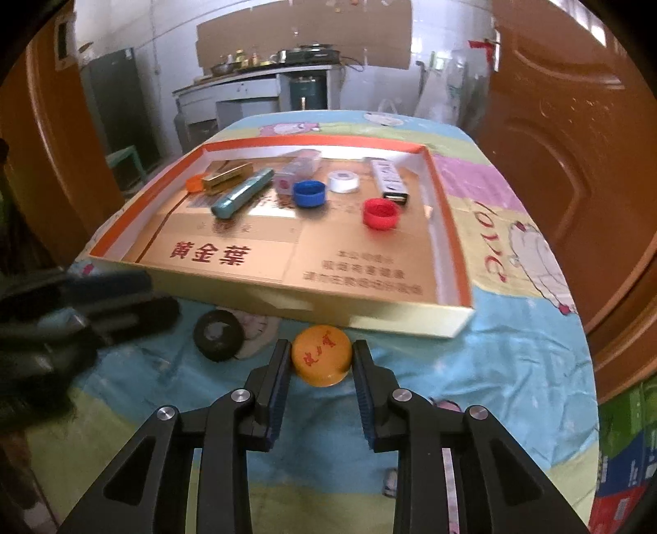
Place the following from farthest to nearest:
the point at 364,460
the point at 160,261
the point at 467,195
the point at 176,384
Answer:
the point at 467,195
the point at 160,261
the point at 176,384
the point at 364,460

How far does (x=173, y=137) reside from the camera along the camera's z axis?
6.668ft

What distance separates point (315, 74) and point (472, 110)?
999mm

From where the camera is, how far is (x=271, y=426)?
0.07m

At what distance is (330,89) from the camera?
124.6 centimetres

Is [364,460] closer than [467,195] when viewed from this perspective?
Yes

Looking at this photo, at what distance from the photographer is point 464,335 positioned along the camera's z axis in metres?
0.13

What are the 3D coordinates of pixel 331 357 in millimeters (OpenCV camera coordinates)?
(3, 35, 113)

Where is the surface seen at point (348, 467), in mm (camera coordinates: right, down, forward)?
(11, 87, 95)

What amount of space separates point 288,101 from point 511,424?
6.125 ft

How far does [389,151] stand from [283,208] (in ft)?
0.49

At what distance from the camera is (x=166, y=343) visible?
0.456 ft

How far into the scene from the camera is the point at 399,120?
443mm

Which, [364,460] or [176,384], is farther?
[176,384]

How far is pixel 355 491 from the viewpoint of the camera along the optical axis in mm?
86

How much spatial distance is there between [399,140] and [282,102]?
1.44m

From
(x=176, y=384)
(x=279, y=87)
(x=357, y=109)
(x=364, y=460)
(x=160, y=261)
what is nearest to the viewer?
(x=364, y=460)

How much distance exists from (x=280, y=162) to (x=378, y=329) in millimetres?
242

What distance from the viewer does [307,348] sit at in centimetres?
11.7

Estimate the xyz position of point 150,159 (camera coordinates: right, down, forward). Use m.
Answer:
(-1.879, -1.315, 2.044)

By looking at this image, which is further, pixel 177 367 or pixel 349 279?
pixel 349 279

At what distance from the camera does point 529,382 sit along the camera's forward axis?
11.0 centimetres

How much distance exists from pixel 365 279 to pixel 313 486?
127mm
